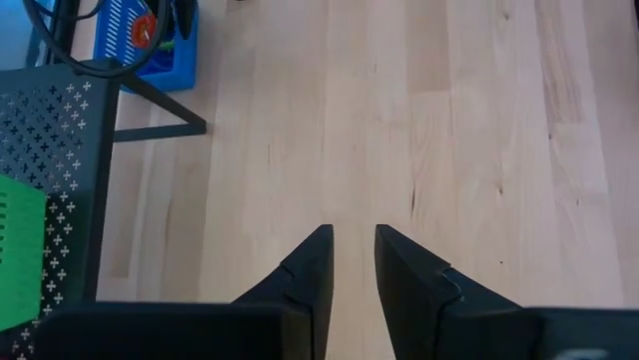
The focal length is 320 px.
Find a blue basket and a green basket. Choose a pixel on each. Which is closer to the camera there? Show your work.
Blue basket: pixel (165, 78), depth ≈ 37.7 cm
Green basket: pixel (23, 200), depth ≈ 22.2 cm
Comparison: 22.2 < 37.7
Answer: green basket
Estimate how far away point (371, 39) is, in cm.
38.7
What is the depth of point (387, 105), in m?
0.368
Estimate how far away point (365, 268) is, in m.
0.339
